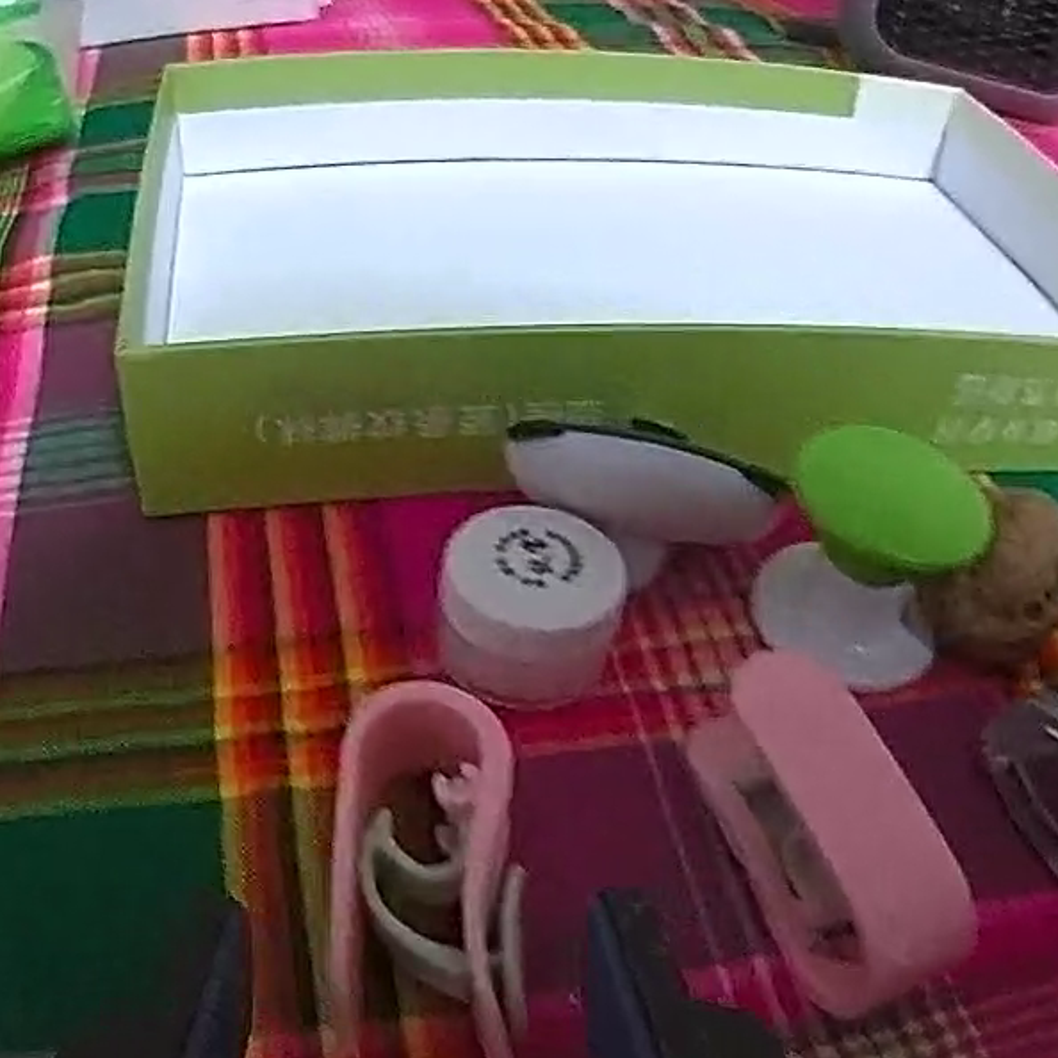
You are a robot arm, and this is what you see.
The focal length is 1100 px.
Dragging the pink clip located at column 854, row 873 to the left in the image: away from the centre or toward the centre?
toward the centre
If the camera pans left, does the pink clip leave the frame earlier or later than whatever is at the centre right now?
earlier
